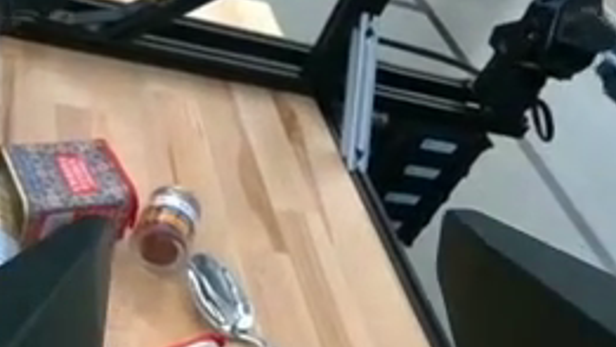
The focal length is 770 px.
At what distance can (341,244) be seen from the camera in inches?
25.42

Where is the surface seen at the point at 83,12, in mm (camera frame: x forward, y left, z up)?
(677, 208, 148)

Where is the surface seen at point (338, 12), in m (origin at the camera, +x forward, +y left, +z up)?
(0.756, -0.028, 0.159)

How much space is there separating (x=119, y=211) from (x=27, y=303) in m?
0.433

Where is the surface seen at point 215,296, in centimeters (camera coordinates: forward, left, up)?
(51.9, 6.4, -8.2)

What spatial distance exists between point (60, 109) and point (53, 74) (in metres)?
0.047

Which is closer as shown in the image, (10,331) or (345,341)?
(10,331)

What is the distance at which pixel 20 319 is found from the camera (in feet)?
0.234

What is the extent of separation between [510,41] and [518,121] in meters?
0.097

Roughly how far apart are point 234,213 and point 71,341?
0.529 meters

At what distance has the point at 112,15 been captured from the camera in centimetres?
67.7

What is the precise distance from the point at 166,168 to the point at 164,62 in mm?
146

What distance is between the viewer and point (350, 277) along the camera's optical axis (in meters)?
0.621

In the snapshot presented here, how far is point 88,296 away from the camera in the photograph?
0.091 m

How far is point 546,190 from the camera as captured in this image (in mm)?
2801

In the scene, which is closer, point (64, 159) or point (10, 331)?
point (10, 331)

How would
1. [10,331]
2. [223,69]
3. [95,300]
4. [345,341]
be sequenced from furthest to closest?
[223,69] → [345,341] → [95,300] → [10,331]

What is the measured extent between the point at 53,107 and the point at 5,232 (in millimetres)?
210

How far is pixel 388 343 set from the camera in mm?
585

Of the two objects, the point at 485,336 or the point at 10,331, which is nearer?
the point at 10,331

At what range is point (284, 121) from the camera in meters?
0.750

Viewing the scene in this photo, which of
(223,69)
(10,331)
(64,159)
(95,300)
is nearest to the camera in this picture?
(10,331)

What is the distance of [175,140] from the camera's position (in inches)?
25.56
